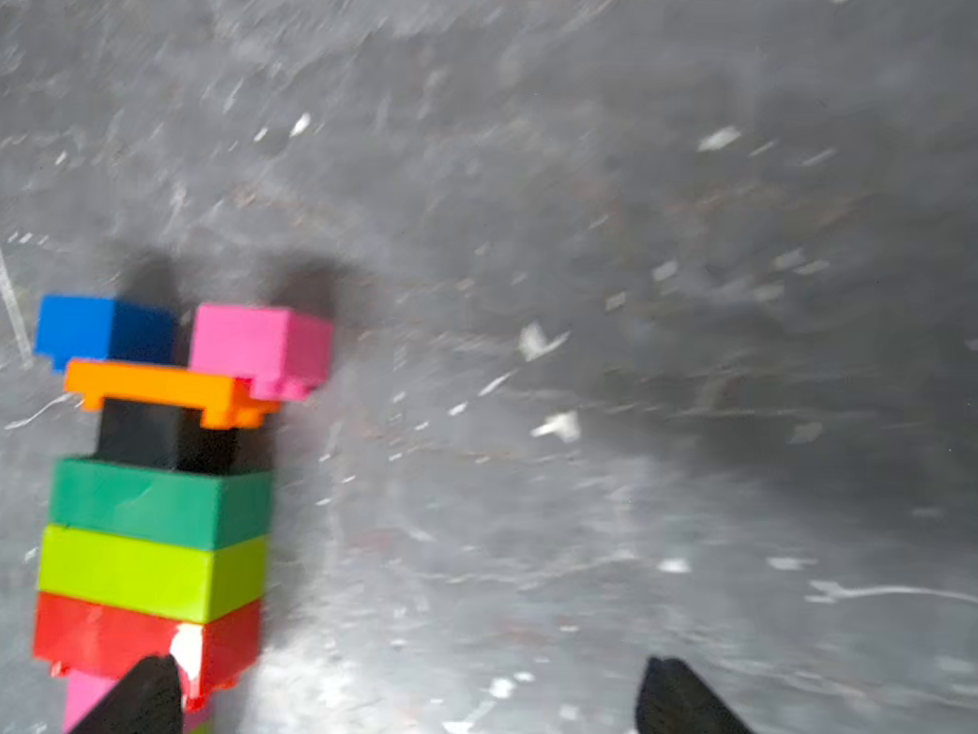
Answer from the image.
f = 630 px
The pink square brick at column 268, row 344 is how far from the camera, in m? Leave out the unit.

0.187

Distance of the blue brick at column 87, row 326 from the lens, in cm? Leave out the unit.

20.9

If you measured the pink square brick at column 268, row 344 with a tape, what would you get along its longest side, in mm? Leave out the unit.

42

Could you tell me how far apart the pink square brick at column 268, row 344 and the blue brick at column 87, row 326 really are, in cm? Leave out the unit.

6.8

